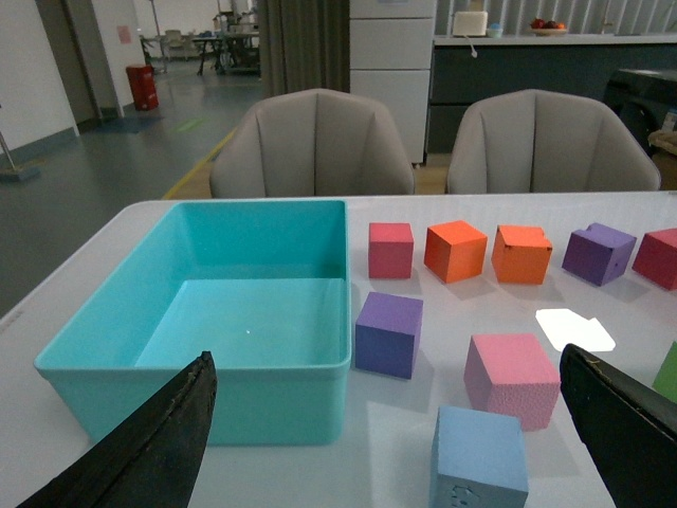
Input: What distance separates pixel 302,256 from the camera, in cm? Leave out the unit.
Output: 61.5
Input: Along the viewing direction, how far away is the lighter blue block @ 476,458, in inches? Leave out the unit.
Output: 11.2
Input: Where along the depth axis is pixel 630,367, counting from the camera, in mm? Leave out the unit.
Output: 444
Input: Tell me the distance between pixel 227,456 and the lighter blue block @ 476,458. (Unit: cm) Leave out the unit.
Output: 20.6
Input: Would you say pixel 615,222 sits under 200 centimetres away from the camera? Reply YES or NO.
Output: YES
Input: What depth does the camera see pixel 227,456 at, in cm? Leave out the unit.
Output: 36.0
